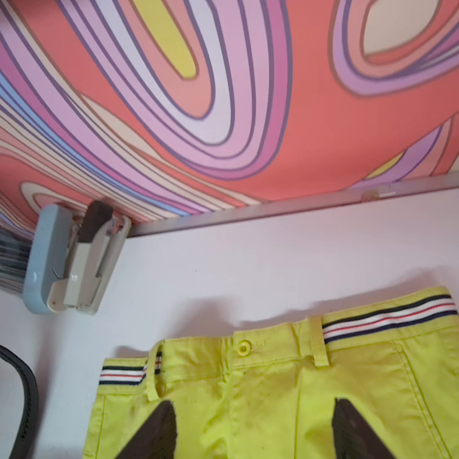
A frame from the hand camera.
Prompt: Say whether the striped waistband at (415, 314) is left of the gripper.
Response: nope

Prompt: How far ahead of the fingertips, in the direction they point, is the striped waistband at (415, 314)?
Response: Only counting the approach direction, the striped waistband at (415, 314) is forward of the fingertip plane by 6.6 inches.

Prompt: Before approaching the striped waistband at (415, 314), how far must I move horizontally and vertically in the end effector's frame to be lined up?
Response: To line the gripper up with the striped waistband at (415, 314) in its own frame, it should move 6.2 inches to the right and 3.6 inches down.

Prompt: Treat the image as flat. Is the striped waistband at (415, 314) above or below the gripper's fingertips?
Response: The striped waistband at (415, 314) appears above the gripper's fingertips in the image.

